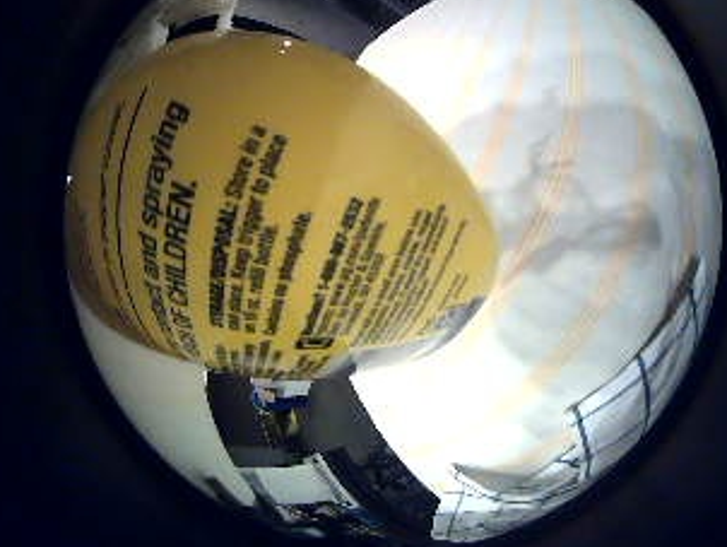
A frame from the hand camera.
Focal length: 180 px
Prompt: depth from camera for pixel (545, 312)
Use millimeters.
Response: 86

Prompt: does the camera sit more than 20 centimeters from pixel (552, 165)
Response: No.

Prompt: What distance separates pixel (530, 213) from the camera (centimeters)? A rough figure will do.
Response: 9

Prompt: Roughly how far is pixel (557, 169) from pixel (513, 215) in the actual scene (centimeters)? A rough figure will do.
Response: 5

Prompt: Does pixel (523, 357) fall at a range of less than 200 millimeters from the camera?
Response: Yes.

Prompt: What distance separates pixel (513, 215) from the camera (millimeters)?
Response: 103

